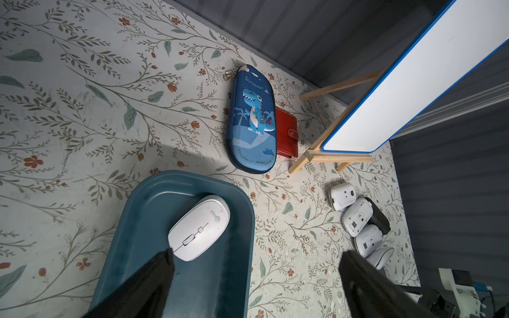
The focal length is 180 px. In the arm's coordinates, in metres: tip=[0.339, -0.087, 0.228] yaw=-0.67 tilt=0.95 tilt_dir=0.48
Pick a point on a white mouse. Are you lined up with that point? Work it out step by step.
White mouse: pixel (199, 228)
Spot straight below the gripper: (187, 243)
Gap right in the image: about 0.012 m
Gap up in the image: about 0.019 m
Image right, in the arm's axes = (cos(yaw), sin(yaw)) = (cos(-0.67), sin(-0.67)) = (0.784, -0.621)
Image up, in the arm's axes = (-sin(yaw), cos(yaw)) = (0.621, 0.784)
Move = gap right * image right + gap up * image up = 0.012 * (0.784, -0.621) + 0.019 * (0.621, 0.784) = (0.021, 0.007) m
Target = tip + move = (0.339, -0.087) + (0.021, 0.007) = (0.360, -0.080) m
Distance to move = sqrt(0.021^2 + 0.007^2) = 0.022 m
Lined up (within 0.02 m)? 0.022 >= 0.02, so no
